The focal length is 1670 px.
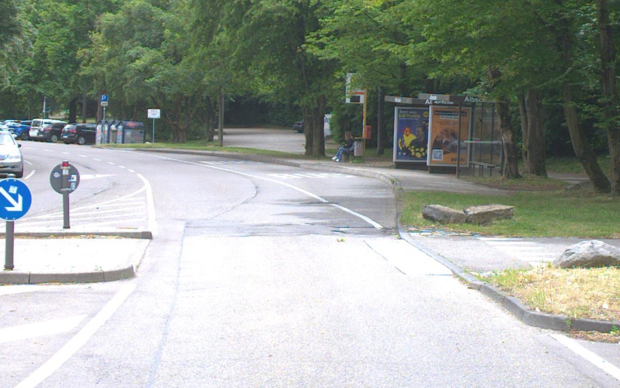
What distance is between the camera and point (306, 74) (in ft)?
241

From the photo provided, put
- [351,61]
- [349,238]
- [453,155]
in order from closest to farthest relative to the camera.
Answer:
[349,238], [453,155], [351,61]

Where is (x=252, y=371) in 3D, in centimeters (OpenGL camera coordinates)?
(-36, -112, -1060)

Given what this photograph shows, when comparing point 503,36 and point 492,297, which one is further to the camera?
point 503,36

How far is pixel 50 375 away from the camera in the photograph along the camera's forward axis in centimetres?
1032

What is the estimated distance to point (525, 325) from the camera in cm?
1330

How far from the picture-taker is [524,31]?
118ft

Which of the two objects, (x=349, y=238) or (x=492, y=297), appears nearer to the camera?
(x=492, y=297)

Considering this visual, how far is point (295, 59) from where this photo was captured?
256ft

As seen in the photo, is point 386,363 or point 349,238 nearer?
point 386,363

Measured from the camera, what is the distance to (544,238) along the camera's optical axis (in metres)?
23.0

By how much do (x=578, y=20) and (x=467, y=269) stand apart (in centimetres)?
1935

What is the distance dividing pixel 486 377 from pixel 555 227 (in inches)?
535

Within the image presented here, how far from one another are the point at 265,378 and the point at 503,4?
2575 cm

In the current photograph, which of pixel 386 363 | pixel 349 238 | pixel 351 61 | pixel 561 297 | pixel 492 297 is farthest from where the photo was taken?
pixel 351 61

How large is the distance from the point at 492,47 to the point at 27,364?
25679mm

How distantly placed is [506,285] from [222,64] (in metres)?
60.2

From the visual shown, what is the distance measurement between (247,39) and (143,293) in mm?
57507

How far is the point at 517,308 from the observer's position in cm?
1432

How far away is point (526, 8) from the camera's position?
32.4 metres

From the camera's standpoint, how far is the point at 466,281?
16987 mm

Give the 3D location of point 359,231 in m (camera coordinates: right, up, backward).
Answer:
(0.73, -0.54, -24.49)

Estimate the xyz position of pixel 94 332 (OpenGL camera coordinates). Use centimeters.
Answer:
(-160, -102, -1245)
